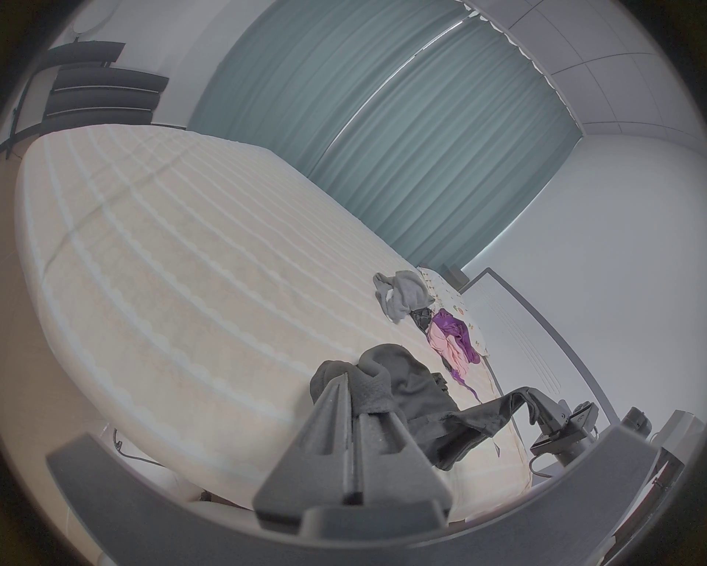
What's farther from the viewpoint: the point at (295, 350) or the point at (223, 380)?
point at (295, 350)

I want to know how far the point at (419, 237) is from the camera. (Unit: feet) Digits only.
5.6

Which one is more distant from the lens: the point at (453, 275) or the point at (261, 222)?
point at (453, 275)

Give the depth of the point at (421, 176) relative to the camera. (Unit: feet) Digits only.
4.7

